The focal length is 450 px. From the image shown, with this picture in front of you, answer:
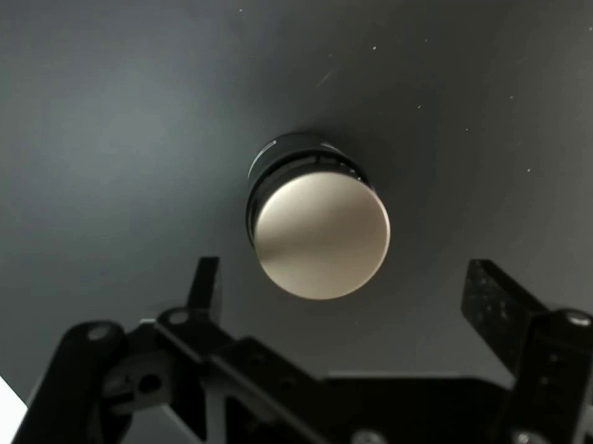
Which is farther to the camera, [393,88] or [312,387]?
[393,88]

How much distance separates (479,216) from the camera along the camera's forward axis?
0.313 meters

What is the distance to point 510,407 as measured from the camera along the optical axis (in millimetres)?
79

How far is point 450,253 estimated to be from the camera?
12.55 inches

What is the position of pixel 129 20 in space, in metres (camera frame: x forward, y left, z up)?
(0.258, 0.098, 0.118)

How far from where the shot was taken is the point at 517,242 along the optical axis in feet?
1.052

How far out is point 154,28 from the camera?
261mm

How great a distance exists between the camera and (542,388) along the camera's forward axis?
0.087 metres

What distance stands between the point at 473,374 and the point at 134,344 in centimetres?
30.8

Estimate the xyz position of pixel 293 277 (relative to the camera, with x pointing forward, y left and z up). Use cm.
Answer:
(18.4, 0.2, -2.3)

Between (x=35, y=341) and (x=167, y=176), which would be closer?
(x=167, y=176)

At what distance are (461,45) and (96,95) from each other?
0.222m

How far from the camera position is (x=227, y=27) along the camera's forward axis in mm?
265

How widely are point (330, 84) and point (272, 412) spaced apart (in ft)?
0.766

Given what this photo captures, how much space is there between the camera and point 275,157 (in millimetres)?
217

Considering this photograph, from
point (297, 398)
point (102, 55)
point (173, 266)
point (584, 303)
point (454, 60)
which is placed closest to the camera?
point (297, 398)

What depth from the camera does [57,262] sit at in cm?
29.6

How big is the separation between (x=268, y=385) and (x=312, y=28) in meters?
0.236

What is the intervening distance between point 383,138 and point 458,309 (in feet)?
0.447

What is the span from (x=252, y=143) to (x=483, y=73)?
0.147 metres

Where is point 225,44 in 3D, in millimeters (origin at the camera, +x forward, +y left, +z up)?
(267, 43, 106)

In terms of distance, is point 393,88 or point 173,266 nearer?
point 393,88

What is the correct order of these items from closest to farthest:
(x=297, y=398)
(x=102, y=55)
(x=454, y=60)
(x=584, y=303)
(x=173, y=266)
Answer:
(x=297, y=398) < (x=102, y=55) < (x=454, y=60) < (x=173, y=266) < (x=584, y=303)
